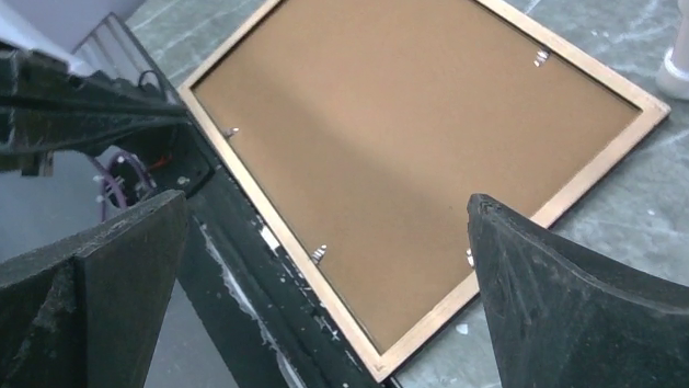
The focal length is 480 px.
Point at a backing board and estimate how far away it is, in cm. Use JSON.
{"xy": [391, 98], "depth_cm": 51.7}
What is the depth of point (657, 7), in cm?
44.4
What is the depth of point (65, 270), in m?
0.085
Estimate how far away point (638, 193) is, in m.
0.393
